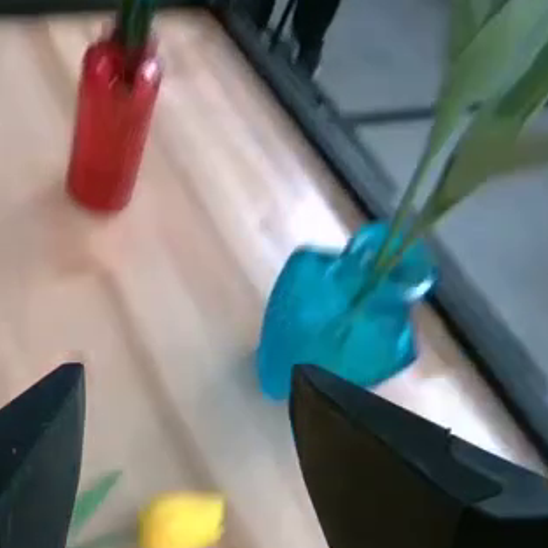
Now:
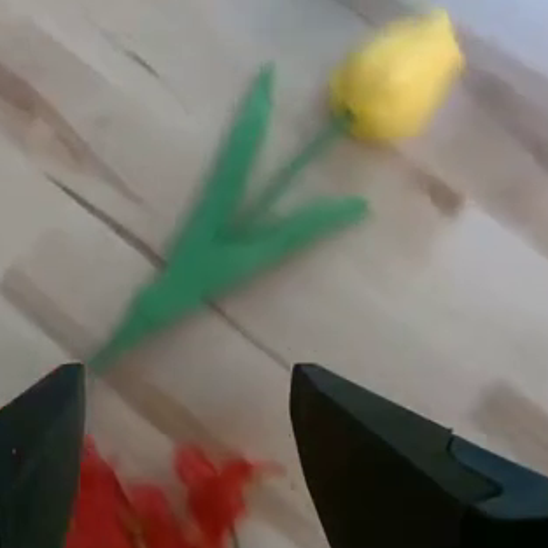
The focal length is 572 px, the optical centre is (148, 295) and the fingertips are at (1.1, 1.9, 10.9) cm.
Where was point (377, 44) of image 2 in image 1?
[170, 500]
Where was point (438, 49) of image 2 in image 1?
[207, 520]
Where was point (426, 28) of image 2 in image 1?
[205, 504]
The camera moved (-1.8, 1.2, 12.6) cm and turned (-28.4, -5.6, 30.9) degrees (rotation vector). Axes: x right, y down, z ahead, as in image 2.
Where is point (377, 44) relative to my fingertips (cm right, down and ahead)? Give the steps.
Match in image 1: (170, 500)
Lens distortion: small
Without the rotation = (170, 500) rotated by (28.4, 5.6, -30.9) degrees = (248, 167)
Disparity in x = 248 - 377 = -129 px
Pixels from centre = 248 - 148 = 100 px
Depth = (focal length * move right - pixels from centre * move ahead) / disparity = (572 * (-1.8) - 100 * 12.6) / (-129) = (-1029.6 - 1260) / (-129) = -2289.6 / (-129) = 17.7 cm
Right of the camera = (x - centre x) * depth / focal length = (377 - 148) * 17.7 / 572 = 7.1 cm
Down from the camera = (y - centre y) * depth / focal length = (44 - 295) * 17.7 / 572 = -7.8 cm
Offset = (right, down, depth) - fingertips = (7.1, -7.8, 17.7) - (1.1, 1.9, 10.9) = (6.0, -9.7, 6.8) cm
Would closing now pinch that exact spot? no
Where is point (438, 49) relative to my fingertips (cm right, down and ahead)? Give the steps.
Match in image 1: (207, 520)
Lens distortion: small
Without the rotation = (207, 520) rotated by (28.4, 5.6, -30.9) degrees = (289, 165)
Disparity in x = 289 - 438 = -149 px
Pixels from centre = 289 - 148 = 141 px
Depth = (focal length * move right - pixels from centre * move ahead) / disparity = (572 * (-1.8) - 141 * 12.6) / (-149) = (-1029.6 - 1776.6) / (-149) = -2806.2 / (-149) = 18.8 cm
Right of the camera = (x - centre x) * depth / focal length = (438 - 148) * 18.8 / 572 = 9.5 cm
Down from the camera = (y - centre y) * depth / focal length = (49 - 295) * 18.8 / 572 = -8.1 cm
Offset = (right, down, depth) - fingertips = (9.5, -8.1, 18.8) - (1.1, 1.9, 10.9) = (8.4, -10.0, 7.9) cm
Would closing now pinch that exact spot? no
